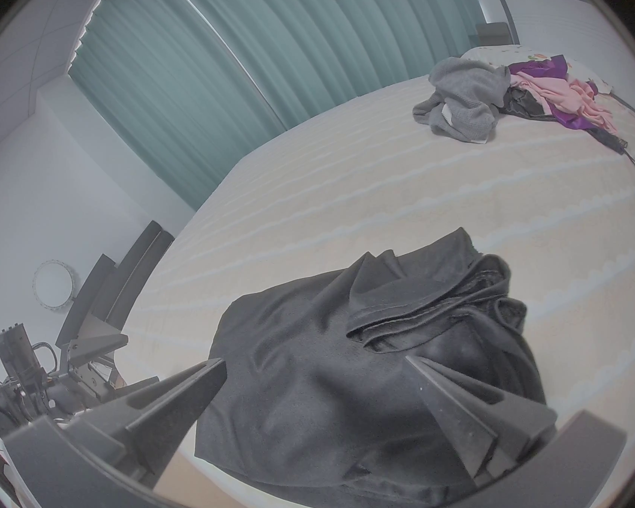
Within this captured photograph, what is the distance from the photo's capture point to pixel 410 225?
20.8 cm

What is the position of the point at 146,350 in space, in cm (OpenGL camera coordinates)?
(-40.3, -22.2, -32.6)

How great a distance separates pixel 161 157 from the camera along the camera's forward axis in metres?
1.659

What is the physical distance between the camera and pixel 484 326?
0.097m

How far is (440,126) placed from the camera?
10.76 inches

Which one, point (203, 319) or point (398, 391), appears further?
point (203, 319)

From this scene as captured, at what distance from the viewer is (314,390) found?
0.409ft

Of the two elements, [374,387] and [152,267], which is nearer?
[374,387]

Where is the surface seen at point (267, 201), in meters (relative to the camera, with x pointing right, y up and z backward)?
(-0.118, 0.126, -0.449)

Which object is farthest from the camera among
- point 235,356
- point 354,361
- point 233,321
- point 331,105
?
point 331,105

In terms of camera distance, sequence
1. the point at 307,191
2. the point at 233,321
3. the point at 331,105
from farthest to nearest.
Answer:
the point at 331,105
the point at 307,191
the point at 233,321

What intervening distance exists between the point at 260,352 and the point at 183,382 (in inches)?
4.57

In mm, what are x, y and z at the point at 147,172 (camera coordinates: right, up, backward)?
(-1951, 977, -1690)

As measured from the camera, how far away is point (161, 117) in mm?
1305

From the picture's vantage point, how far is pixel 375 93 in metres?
0.837

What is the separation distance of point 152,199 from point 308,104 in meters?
1.923

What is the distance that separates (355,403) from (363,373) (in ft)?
0.073

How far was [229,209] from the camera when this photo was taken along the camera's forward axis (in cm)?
57.4

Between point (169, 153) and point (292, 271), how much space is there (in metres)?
2.356

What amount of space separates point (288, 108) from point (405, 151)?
55.35 inches

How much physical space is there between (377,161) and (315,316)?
296 mm

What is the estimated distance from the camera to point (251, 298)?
0.223m
